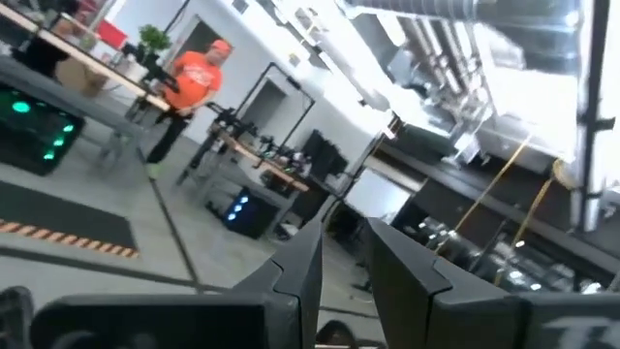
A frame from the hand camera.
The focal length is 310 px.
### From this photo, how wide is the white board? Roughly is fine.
752 millimeters

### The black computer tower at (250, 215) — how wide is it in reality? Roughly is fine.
502 millimeters

